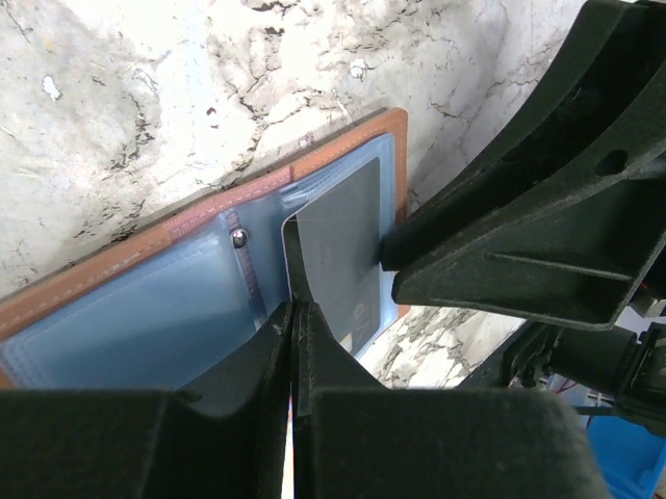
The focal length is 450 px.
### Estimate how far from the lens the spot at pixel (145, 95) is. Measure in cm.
roughly 11.0cm

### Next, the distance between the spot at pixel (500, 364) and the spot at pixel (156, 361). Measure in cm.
roughly 31.6cm

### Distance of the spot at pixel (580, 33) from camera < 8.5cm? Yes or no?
no

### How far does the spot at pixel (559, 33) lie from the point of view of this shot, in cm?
roughly 26.8cm

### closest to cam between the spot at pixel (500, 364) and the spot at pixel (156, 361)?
the spot at pixel (156, 361)

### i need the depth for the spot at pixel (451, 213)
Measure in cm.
roughly 17.9cm

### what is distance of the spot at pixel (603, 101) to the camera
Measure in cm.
roughly 16.8cm

